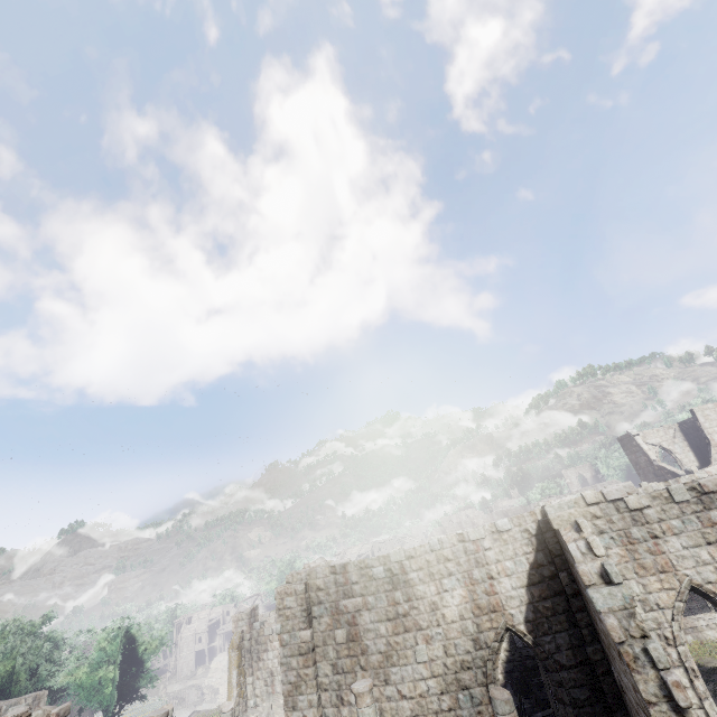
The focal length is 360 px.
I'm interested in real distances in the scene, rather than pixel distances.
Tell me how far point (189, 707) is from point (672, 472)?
6867cm

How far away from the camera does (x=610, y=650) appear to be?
8.19 metres

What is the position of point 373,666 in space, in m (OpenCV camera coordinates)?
(0.51, 10.34, 12.05)

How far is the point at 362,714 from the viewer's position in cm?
923

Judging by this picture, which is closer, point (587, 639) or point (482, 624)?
point (587, 639)

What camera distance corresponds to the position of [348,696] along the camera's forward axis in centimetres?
1195

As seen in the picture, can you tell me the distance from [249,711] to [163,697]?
6136 centimetres

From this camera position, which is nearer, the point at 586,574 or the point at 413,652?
the point at 586,574

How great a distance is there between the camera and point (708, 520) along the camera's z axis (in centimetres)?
1050

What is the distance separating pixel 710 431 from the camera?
25047 mm

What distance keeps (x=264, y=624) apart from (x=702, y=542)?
23.7m

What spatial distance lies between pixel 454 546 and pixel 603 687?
494 centimetres

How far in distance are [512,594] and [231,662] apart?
1950 centimetres

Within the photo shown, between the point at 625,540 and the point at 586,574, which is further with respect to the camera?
the point at 625,540

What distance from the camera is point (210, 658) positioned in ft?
235

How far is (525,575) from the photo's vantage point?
11539mm

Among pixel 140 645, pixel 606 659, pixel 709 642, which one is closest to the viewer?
pixel 606 659

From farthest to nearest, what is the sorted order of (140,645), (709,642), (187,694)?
(187,694) > (140,645) > (709,642)

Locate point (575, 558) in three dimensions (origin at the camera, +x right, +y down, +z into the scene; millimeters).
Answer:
(4866, 4489, 8047)

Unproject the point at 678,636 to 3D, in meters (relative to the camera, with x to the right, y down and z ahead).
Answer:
(8.70, 7.57, 9.75)

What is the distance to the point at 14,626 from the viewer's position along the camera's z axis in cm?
3700

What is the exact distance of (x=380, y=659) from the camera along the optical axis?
1207cm

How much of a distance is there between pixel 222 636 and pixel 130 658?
54391 mm
